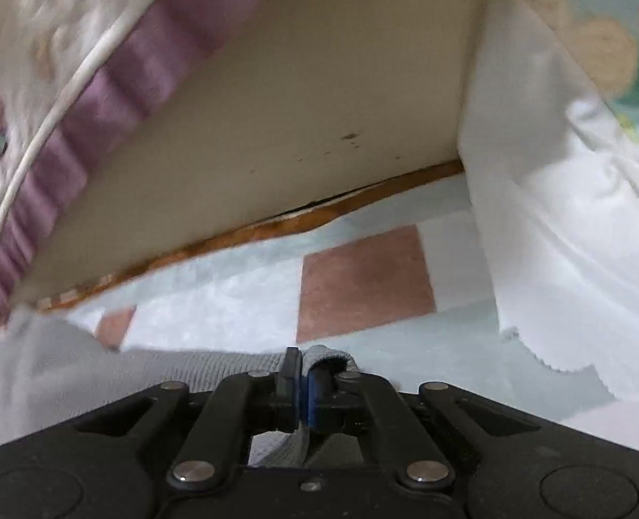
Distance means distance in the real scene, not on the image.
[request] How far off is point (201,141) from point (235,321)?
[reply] ~11.3 centimetres
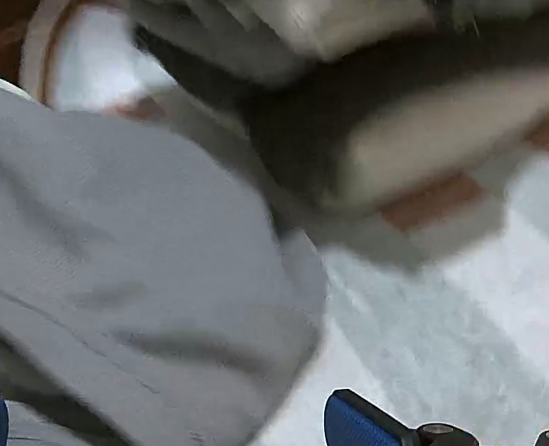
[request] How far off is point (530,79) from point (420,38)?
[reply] ~10.0 centimetres
